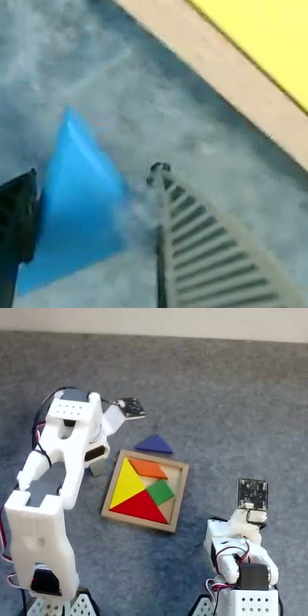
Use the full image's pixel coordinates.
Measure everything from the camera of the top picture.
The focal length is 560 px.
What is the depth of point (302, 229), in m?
0.160
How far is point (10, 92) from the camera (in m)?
0.134
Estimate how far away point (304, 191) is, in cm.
15.3
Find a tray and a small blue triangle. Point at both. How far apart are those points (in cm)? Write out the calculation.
Tray: pixel (201, 49), depth ≈ 12.1 cm
Small blue triangle: pixel (75, 223), depth ≈ 12.6 cm
Difference across the image ≈ 4.7 cm
Depth difference = 12.6 − 12.1 = 0.5 cm
Total distance = √(difference across the image² + depth difference²) = √(4.7² + 0.5²) = 4.7 cm
